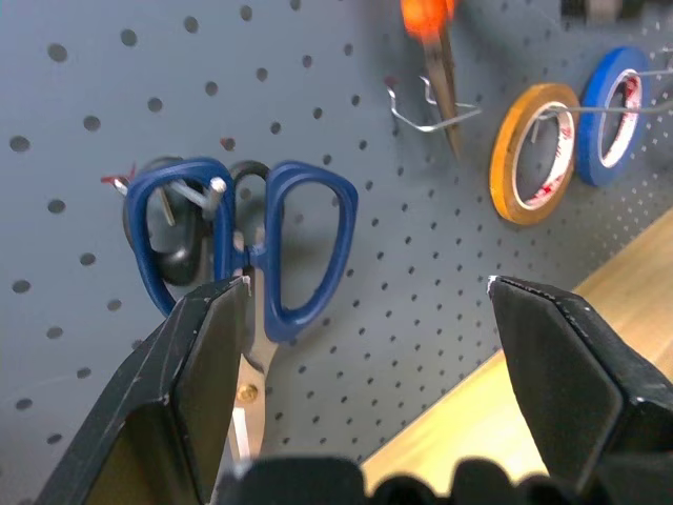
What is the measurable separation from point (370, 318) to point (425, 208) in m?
0.085

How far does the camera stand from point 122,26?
157 mm

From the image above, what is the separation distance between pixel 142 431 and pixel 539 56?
349 mm

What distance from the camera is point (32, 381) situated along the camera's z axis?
182mm

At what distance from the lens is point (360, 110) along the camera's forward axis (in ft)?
0.755

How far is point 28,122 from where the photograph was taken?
0.151 m

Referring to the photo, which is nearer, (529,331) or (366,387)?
(529,331)

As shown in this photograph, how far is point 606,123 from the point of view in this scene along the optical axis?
371 millimetres

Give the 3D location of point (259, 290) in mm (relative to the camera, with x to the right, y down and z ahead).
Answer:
(-35, 16, 187)

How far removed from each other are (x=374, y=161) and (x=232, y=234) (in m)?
0.115

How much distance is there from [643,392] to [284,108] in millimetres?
185

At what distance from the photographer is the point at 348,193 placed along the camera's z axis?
0.207m

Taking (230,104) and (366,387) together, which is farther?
(366,387)

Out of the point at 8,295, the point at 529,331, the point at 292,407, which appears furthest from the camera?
the point at 292,407

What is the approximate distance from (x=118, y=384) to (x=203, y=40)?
0.518 feet

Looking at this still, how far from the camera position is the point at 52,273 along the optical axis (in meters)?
0.172

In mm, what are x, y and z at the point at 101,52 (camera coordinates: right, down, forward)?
(-90, -78, 156)

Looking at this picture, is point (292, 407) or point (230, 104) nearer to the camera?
point (230, 104)

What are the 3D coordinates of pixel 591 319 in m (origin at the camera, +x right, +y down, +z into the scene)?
(0.047, 0.012, 0.076)

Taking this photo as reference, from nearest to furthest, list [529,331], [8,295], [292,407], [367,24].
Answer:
[529,331] → [8,295] → [367,24] → [292,407]

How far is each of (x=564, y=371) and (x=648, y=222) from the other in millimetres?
577

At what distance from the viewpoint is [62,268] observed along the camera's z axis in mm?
173

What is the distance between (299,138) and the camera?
214 mm
